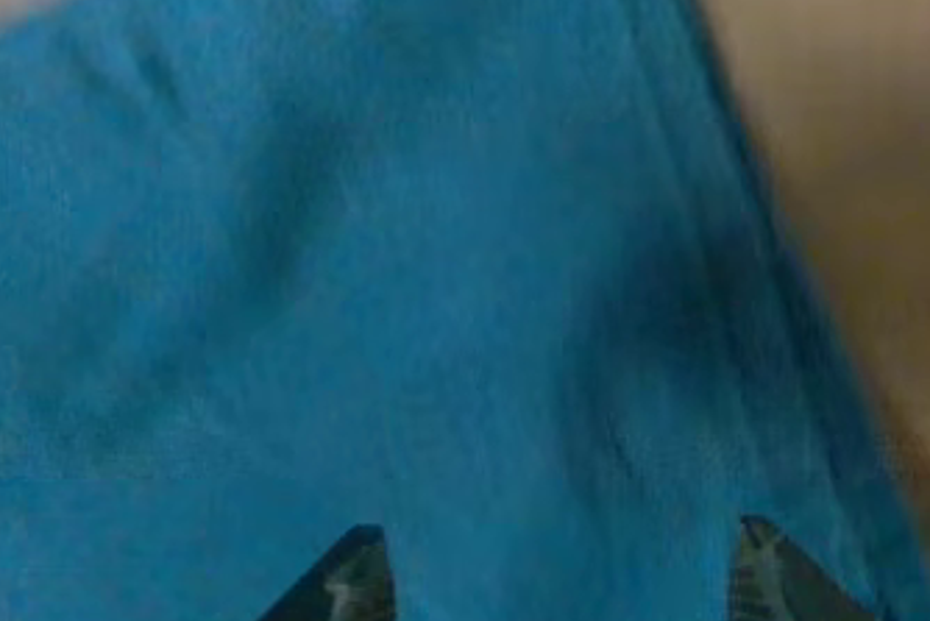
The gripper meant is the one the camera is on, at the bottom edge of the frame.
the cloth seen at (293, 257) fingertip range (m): 0.125
